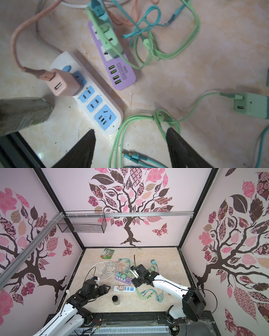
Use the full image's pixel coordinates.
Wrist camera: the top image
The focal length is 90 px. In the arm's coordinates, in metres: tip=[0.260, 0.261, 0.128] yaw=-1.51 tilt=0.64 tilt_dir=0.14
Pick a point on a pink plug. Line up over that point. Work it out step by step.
Pink plug: at (64, 83)
Spot straight below the gripper: (132, 114)
Offset right in the picture ≈ -0.106 m
Offset up in the picture ≈ 0.055 m
Picture right, in the arm's axes = (cos(yaw), sin(yaw)) = (cos(-1.51), sin(-1.51)) = (0.061, -0.998)
Picture up, in the arm's axes = (-sin(yaw), cos(yaw)) = (0.998, 0.061)
Move = offset right × picture right + offset up × picture up = -0.106 × (0.061, -0.998) + 0.055 × (0.998, 0.061) = (0.048, 0.109) m
Goal = tip + move = (0.260, 0.261) + (0.048, 0.109) = (0.308, 0.370) m
Length of the move = √(0.048² + 0.109²) = 0.119 m
Already lined up (within 0.02 m)? 0.119 ≥ 0.02, so no
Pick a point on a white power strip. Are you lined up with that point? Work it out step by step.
White power strip: at (62, 59)
Spot straight below the gripper: (132, 114)
Offset right in the picture ≈ -0.149 m
Offset up in the picture ≈ 0.108 m
Picture right, in the arm's axes = (cos(yaw), sin(yaw)) = (cos(-1.51), sin(-1.51)) = (0.061, -0.998)
Picture up, in the arm's axes = (-sin(yaw), cos(yaw)) = (0.998, 0.061)
Move = offset right × picture right + offset up × picture up = -0.149 × (0.061, -0.998) + 0.108 × (0.998, 0.061) = (0.099, 0.155) m
Goal = tip + move = (0.260, 0.261) + (0.099, 0.155) = (0.359, 0.416) m
Length of the move = √(0.099² + 0.155²) = 0.184 m
Lined up (within 0.02 m)? 0.184 ≥ 0.02, so no
